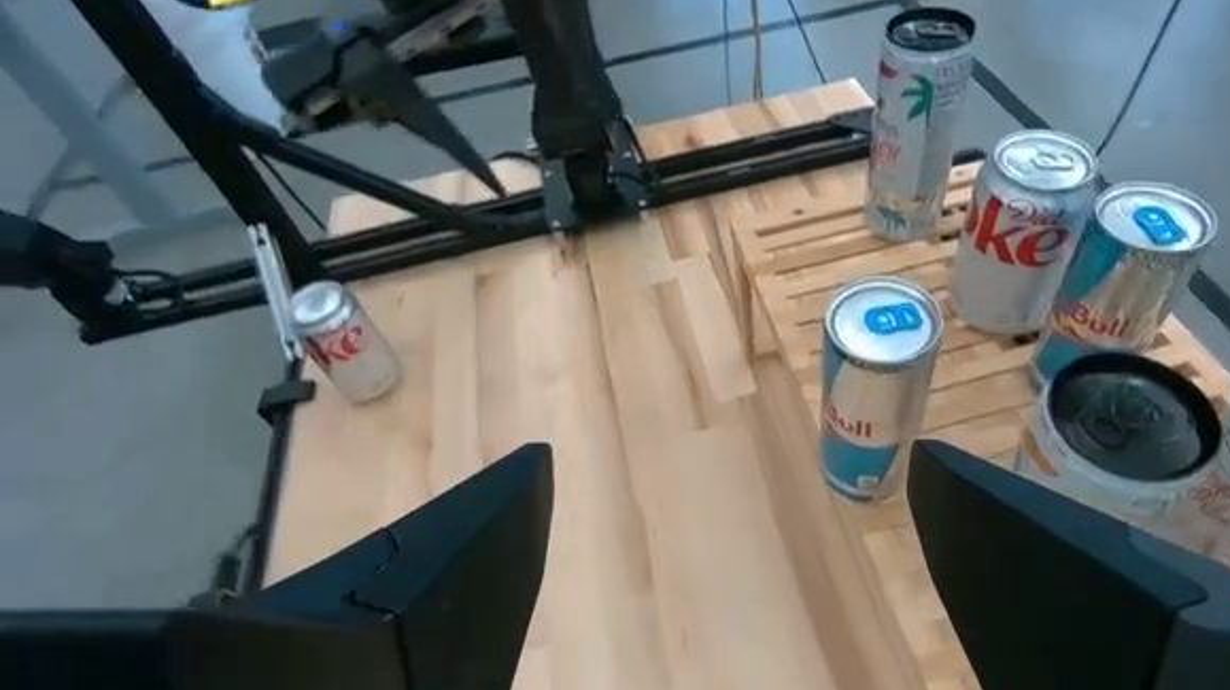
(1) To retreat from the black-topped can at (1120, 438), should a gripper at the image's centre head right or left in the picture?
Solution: left
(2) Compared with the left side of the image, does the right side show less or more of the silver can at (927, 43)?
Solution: more
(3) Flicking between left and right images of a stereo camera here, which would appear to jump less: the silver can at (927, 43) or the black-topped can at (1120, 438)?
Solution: the silver can
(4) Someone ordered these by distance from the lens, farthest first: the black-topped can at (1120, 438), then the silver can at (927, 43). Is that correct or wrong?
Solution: wrong
